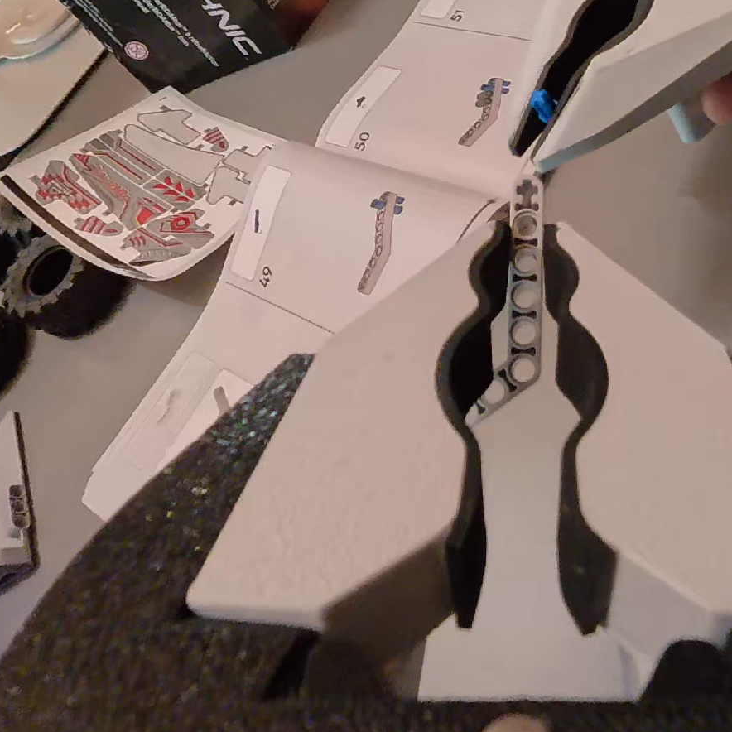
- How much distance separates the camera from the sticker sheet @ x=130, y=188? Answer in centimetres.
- Around 38.3 cm
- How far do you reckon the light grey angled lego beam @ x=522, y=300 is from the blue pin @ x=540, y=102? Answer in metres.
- Around 0.050 m
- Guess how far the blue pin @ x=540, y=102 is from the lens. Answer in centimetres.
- Around 14.7 cm
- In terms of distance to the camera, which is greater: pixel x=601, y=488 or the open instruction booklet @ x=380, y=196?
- The open instruction booklet @ x=380, y=196
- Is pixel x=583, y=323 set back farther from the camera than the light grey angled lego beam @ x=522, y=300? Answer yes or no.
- No
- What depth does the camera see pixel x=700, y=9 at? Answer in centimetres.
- Around 13.5 cm
